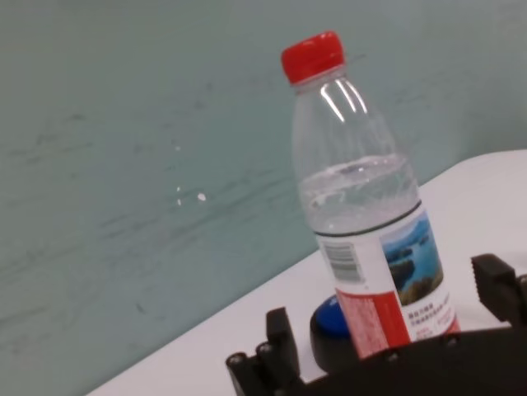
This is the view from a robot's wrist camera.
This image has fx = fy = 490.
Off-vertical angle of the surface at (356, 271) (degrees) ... 0°
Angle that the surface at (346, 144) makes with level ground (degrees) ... 75°
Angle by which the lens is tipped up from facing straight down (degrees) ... 77°
